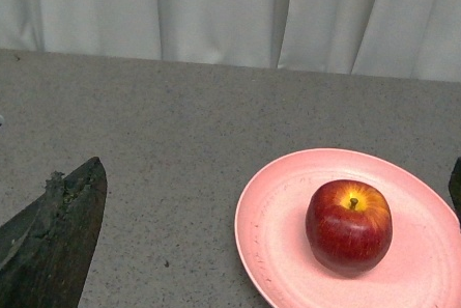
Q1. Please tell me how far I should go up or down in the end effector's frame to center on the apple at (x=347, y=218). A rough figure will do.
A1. Move the gripper 20 cm down.

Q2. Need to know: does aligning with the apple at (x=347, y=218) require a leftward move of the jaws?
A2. no

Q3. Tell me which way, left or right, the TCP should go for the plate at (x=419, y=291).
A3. Easy: right.

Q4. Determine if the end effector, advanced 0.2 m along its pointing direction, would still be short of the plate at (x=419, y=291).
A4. no

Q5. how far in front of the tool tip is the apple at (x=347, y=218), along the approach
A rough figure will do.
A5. Close to 17 cm.

